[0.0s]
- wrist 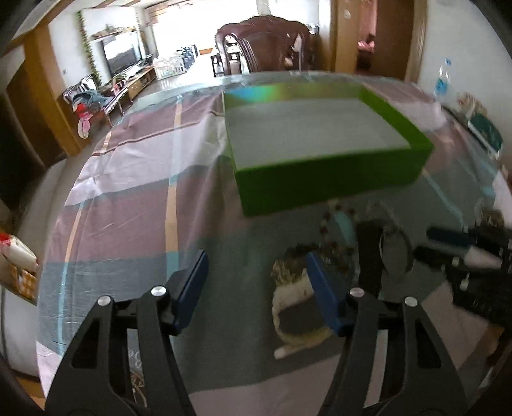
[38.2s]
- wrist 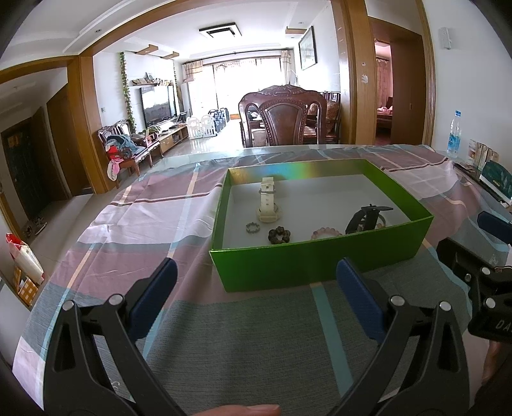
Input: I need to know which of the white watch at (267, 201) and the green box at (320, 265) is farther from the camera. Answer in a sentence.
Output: The more distant is the white watch.
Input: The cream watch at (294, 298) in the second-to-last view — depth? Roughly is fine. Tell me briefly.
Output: Roughly 132 millimetres from the viewpoint.
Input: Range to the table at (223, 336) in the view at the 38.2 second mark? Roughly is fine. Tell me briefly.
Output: About 168 millimetres.
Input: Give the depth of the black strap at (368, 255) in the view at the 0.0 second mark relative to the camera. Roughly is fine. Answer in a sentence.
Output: I'd say 158 millimetres.
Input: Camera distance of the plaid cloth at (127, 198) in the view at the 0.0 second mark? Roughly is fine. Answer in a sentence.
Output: It's about 255 millimetres away.
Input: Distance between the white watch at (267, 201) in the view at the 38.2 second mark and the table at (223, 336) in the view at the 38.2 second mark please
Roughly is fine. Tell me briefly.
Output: Around 192 millimetres, point to point.
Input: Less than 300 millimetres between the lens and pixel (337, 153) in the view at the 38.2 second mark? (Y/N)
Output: N
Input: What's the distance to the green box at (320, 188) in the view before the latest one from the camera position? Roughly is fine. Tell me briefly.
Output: Around 203 millimetres.
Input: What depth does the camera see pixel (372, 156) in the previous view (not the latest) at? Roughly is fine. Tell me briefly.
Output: About 176 millimetres.
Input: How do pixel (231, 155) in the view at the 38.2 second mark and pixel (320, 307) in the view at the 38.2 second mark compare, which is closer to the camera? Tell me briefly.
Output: Pixel (320, 307) in the view at the 38.2 second mark.
